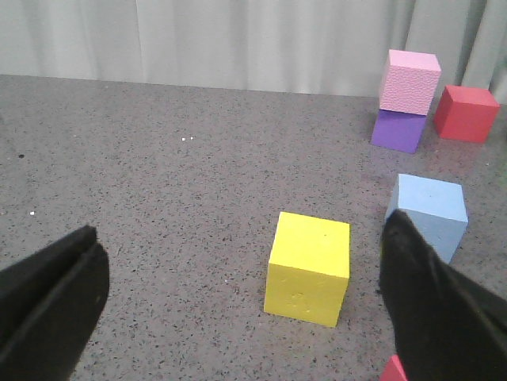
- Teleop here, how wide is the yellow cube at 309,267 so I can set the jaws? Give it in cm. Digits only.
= 5.9
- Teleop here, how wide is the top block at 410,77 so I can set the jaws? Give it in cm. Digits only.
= 6.3
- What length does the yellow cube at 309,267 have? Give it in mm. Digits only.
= 83
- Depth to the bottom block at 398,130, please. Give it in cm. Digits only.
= 53.1
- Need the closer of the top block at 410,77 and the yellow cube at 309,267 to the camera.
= yellow cube
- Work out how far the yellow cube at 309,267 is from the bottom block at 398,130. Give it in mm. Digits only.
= 315
